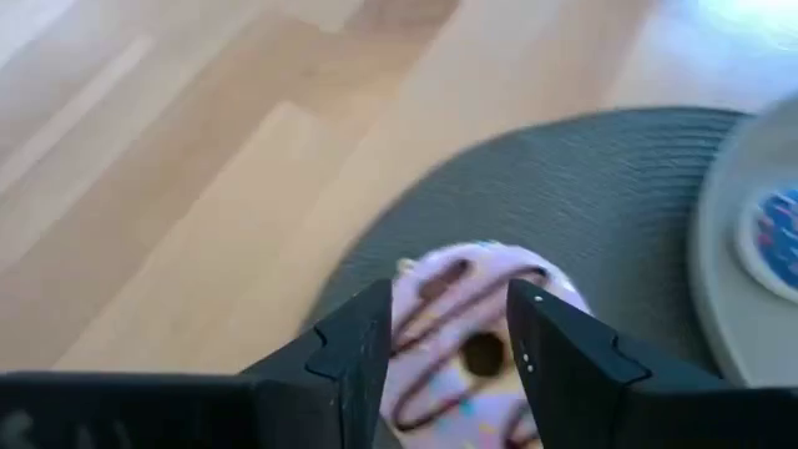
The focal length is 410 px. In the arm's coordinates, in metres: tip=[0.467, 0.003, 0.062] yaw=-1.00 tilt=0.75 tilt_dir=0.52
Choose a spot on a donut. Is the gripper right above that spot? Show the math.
Donut: at (468, 337)
Where the gripper would land: (423, 330)
Offset right in the picture ≈ 0.017 m
Offset up in the picture ≈ -0.003 m
Picture right, in the arm's axes = (cos(yaw), sin(yaw)) = (cos(-1.00), sin(-1.00)) = (0.540, -0.841)
Picture up, in the arm's axes = (-sin(yaw), cos(yaw)) = (0.841, 0.540)
Move = offset right × picture right + offset up × picture up = 0.017 × (0.540, -0.841) + (-0.003) × (0.841, 0.540) = (0.007, -0.016) m
Goal = tip + move = (0.467, 0.003) + (0.007, -0.016) = (0.474, -0.013) m
Length of the move = √(0.007² + (-0.016)²) = 0.017 m
Lined up (within 0.02 m)? 0.017 < 0.02, so yes
